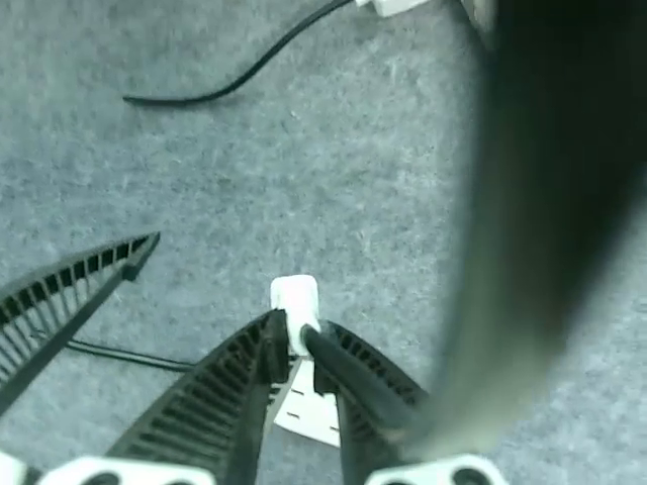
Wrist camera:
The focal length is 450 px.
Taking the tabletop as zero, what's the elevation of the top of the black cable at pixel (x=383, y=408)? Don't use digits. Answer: Five inches
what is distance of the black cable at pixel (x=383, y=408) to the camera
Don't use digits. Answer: Four inches
